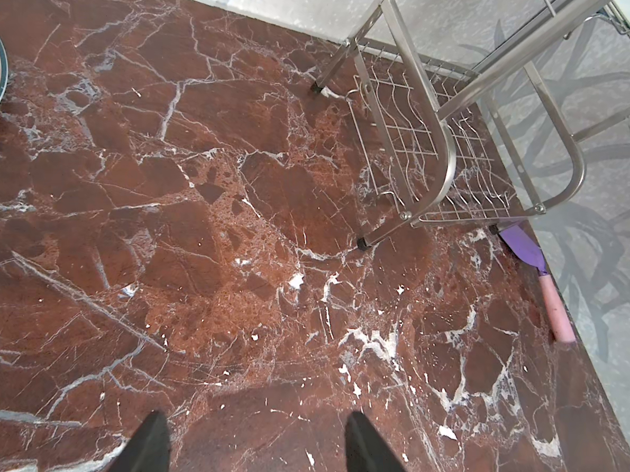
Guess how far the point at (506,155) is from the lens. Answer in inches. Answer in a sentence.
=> The camera is separated from the point at (506,155) by 31.5 inches.
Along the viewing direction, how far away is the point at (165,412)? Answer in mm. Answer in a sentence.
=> Seen from the camera, the point at (165,412) lies at a depth of 275 millimeters.
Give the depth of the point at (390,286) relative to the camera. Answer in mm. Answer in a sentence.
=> The distance from the camera to the point at (390,286) is 472 millimeters.
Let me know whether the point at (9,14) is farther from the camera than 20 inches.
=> No
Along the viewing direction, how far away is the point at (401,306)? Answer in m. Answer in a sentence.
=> The point at (401,306) is at a depth of 0.472 meters.
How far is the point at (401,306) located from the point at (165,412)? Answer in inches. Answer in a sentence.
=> The segment joining the point at (401,306) and the point at (165,412) has a length of 12.0 inches.
